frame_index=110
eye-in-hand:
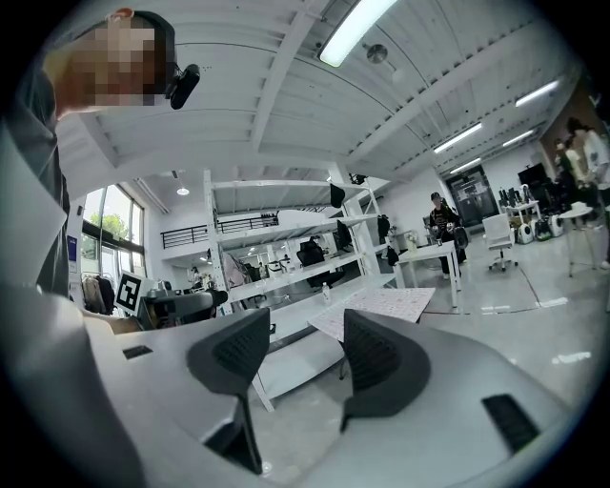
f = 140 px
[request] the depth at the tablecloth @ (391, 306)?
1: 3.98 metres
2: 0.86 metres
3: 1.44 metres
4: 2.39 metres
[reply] 2
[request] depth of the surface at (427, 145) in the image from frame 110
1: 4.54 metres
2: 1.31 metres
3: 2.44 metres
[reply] 3
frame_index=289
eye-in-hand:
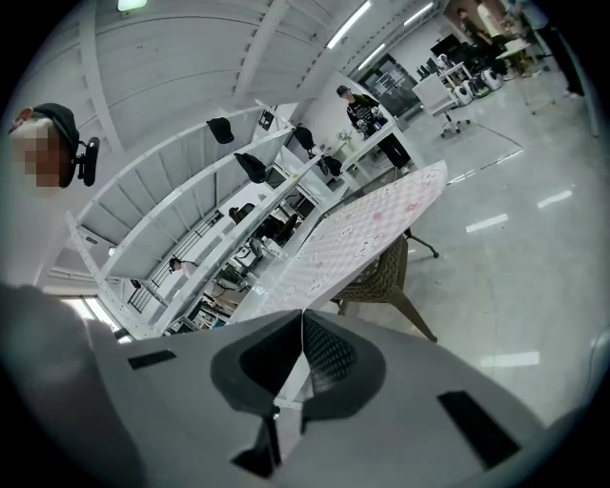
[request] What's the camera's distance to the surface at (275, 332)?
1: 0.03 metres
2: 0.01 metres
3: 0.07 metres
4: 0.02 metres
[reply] 3
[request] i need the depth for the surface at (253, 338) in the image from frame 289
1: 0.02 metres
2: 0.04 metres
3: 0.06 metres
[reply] 3
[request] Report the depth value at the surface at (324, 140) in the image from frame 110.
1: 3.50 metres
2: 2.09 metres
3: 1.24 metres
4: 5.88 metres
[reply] 2
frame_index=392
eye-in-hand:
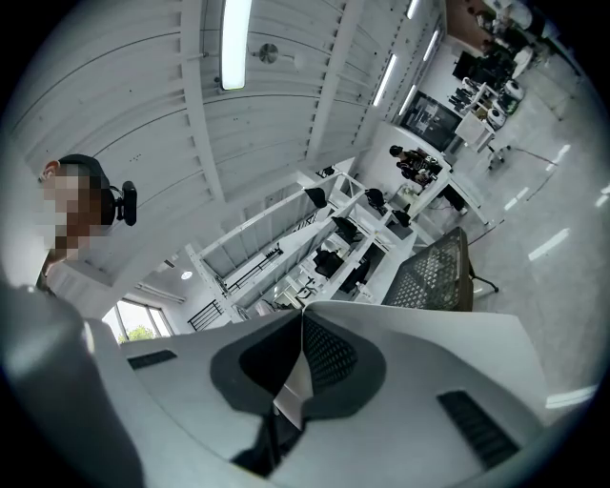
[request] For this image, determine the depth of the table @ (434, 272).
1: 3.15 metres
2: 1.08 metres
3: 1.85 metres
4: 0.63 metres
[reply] 4
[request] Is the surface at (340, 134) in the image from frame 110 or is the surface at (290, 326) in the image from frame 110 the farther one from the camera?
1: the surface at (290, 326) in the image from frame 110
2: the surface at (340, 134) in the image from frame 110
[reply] 2
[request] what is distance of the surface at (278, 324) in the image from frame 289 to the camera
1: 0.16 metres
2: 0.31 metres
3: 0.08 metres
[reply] 3
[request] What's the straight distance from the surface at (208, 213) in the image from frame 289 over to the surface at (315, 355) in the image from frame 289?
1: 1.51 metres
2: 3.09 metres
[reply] 1
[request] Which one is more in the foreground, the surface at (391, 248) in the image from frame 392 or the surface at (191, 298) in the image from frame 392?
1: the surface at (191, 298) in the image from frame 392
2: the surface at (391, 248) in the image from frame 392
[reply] 2
